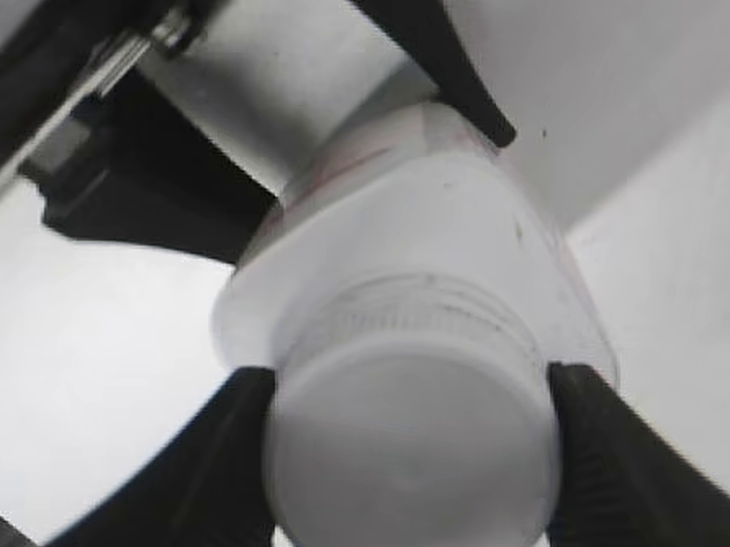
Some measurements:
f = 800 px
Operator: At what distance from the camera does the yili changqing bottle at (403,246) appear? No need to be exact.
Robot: It's about 5 inches away.
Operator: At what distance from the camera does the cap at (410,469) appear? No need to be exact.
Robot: It's about 4 inches away.
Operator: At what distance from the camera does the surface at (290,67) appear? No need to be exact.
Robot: It's about 8 inches away.
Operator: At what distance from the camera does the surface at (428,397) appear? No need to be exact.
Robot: It's about 4 inches away.
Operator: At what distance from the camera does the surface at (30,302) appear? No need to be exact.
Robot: It's about 10 inches away.
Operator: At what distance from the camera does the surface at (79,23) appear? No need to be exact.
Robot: It's about 5 inches away.
